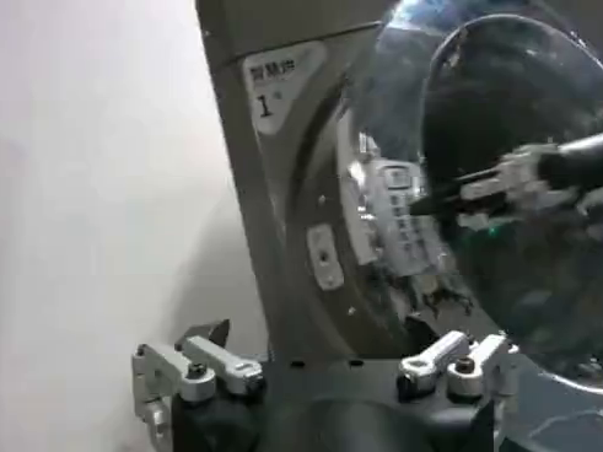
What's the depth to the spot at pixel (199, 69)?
1.42 m
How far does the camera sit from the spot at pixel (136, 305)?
1.24 m
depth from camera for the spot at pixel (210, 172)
1.34 m
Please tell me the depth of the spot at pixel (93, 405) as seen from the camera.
1.16 m
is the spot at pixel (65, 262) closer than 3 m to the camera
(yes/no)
yes
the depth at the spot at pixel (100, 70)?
1.40 m
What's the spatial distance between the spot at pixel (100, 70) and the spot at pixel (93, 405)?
1.09 m
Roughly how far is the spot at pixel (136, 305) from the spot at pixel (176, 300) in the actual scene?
0.12 m
